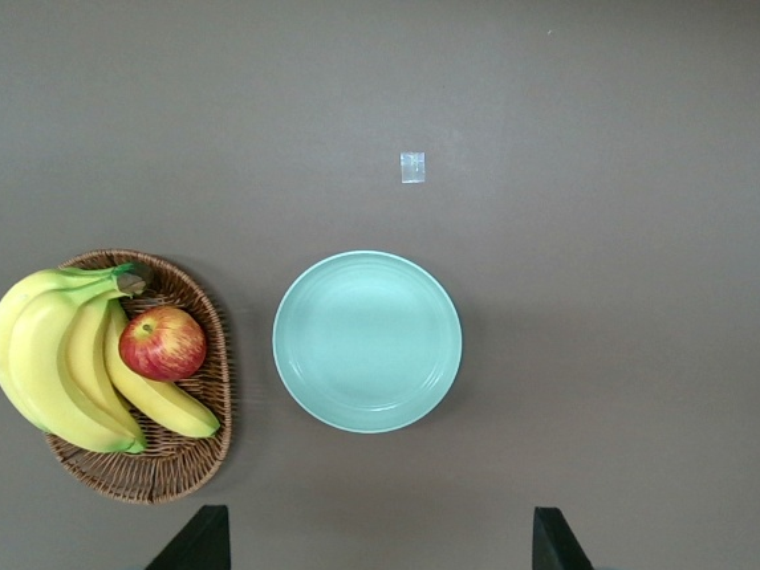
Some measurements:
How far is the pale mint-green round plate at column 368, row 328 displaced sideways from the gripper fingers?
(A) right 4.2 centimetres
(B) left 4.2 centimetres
B
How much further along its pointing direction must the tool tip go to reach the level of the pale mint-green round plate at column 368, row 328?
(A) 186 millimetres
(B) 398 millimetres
B
